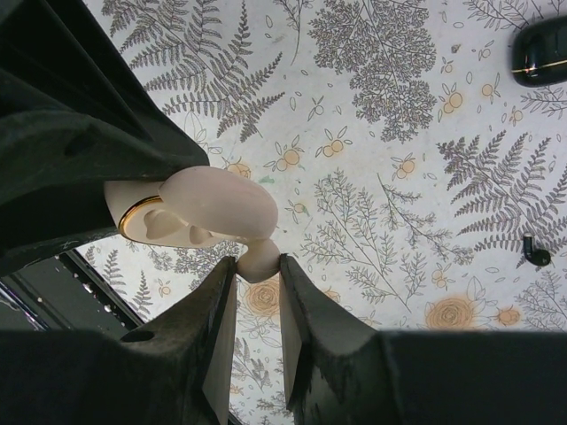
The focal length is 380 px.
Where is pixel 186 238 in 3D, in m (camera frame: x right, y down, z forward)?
(-0.037, 0.010, 0.144)

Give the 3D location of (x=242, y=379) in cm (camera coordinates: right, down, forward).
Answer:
(-4.1, 16.5, 37.4)

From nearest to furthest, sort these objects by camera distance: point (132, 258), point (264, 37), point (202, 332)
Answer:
point (202, 332), point (264, 37), point (132, 258)

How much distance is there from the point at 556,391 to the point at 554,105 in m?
0.35

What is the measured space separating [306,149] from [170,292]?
0.17 meters

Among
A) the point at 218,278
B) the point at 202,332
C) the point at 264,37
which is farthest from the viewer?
the point at 264,37

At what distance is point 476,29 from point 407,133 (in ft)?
0.28

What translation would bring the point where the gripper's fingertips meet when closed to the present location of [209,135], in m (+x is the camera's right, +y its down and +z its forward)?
(-0.048, -0.080, 0.148)

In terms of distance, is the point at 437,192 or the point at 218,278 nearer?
the point at 218,278

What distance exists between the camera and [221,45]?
27.7 cm

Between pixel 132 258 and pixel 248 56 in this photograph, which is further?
pixel 132 258

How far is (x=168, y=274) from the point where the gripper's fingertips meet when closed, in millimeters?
208

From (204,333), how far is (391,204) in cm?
27.3

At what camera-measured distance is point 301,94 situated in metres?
0.29

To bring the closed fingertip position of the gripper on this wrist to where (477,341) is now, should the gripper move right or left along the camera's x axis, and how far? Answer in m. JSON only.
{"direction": "right", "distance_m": 0.027}

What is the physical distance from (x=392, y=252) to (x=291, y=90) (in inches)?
6.38

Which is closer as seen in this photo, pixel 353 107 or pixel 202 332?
pixel 202 332

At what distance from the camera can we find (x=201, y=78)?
0.927 feet

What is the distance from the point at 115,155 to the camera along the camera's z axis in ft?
0.30

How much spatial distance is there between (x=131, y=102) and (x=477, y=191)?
0.960 feet

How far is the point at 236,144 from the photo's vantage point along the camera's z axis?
30.0 centimetres

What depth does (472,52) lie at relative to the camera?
291mm

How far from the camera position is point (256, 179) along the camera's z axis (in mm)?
310

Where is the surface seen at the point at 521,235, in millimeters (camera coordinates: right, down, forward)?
(206, 20, 343)

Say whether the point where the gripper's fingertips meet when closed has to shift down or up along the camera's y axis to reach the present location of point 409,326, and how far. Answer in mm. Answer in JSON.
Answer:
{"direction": "down", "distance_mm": 87}

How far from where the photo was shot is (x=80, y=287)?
33.0 centimetres

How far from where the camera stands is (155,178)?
0.386ft
